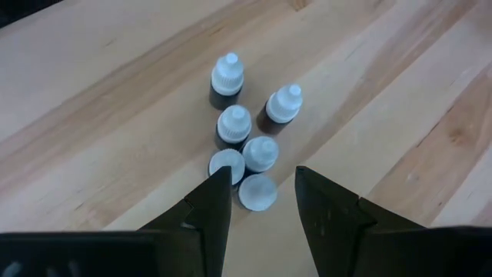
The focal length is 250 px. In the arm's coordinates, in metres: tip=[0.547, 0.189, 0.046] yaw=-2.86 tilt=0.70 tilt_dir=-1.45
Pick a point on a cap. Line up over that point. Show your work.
Cap: pixel (257, 193)
Going straight down, the gripper lands at: (263, 184)
Offset right in the image ≈ -0.003 m
Offset up in the image ≈ -0.004 m
Image right, in the arm's axes = (cos(yaw), sin(yaw)) = (cos(-2.86), sin(-2.86)) = (-0.961, -0.278)
Image up, in the arm's axes = (-sin(yaw), cos(yaw)) = (0.278, -0.961)
Move = offset right × image right + offset up × image up = -0.003 × (-0.961, -0.278) + (-0.004) × (0.278, -0.961) = (0.002, 0.005) m
Goal = tip + move = (0.547, 0.189) + (0.002, 0.005) = (0.549, 0.194) m
Distance to move = √(0.002² + 0.005²) = 0.005 m
Lined up before moving (within 0.02 m)? 0.005 < 0.02, so yes
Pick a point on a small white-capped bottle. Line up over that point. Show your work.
Small white-capped bottle: pixel (260, 151)
Going straight down, the gripper lands at: (263, 184)
Offset right in the image ≈ -0.003 m
Offset up in the image ≈ 0.014 m
Image right, in the arm's axes = (cos(yaw), sin(yaw)) = (cos(-2.86), sin(-2.86)) = (-0.961, -0.278)
Image up, in the arm's axes = (-sin(yaw), cos(yaw)) = (0.278, -0.961)
Move = offset right × image right + offset up × image up = -0.003 × (-0.961, -0.278) + 0.014 × (0.278, -0.961) = (0.007, -0.013) m
Goal = tip + move = (0.547, 0.189) + (0.007, -0.013) = (0.554, 0.176) m
Distance to move = √(0.007² + (-0.013)²) = 0.015 m
Lined up before moving (within 0.02 m)? 0.015 < 0.02, so yes
